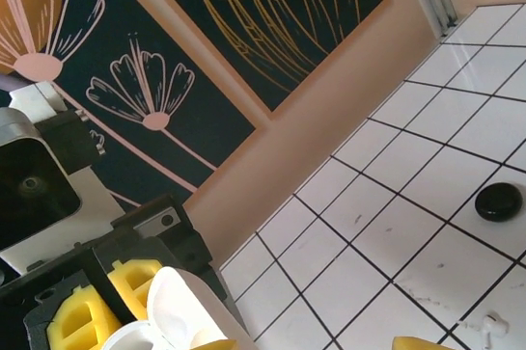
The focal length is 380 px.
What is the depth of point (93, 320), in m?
0.137
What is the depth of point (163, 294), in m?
0.121
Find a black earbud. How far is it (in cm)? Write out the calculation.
Pixel: (499, 202)
Opposite edges: (478, 212), (519, 192)
Apparent span = √((519 - 478)² + (212 - 192)²) = 46 px
Real span ≈ 4.8 cm
Distance from the camera = focal length · real span / apparent span = 380 · 4.8 / 46 = 39.7 cm
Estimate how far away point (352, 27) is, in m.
0.723
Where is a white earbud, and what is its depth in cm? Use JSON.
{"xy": [487, 322], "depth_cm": 36.9}
